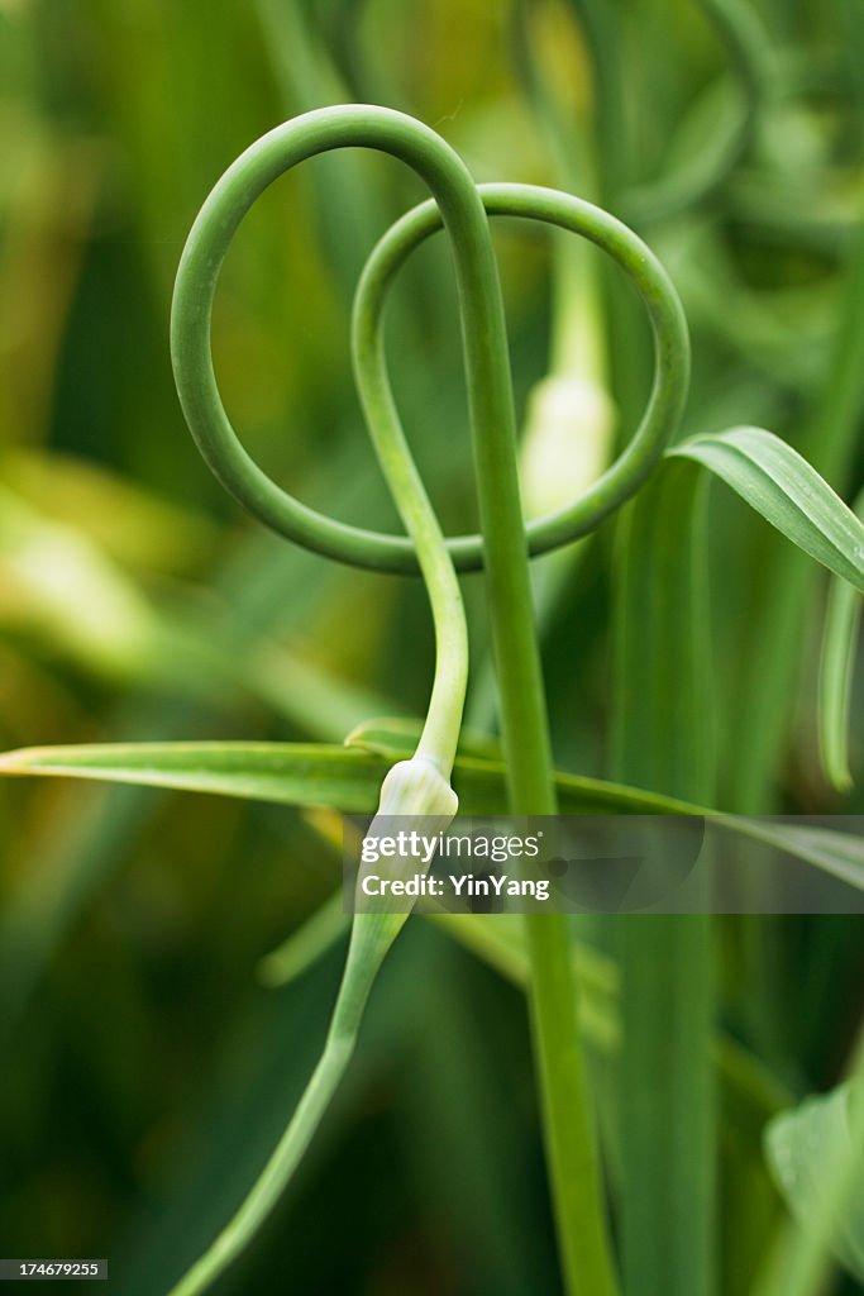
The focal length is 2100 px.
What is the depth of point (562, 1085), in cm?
37.1
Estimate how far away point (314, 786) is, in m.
0.38
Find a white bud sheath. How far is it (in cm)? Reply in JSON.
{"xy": [402, 834], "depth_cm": 31.1}
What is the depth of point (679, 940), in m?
0.41
